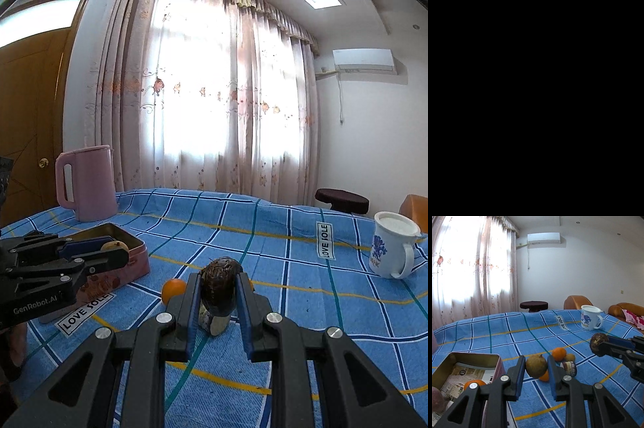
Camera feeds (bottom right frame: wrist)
Question: Pick the farther one: the small tan fruit @ (570, 357) or the brownish-green round fruit @ (536, 367).
Answer: the small tan fruit

Question: What's the brownish-green round fruit @ (536, 367)'s width? In mm, please.
Answer: 25 mm

Question: Say the depth of the open tin box @ (498, 364). In mm, please.
Answer: 177 mm

Question: How far is the small round jar @ (569, 368) from where the picture was taken? In mm, please.
Answer: 192 mm

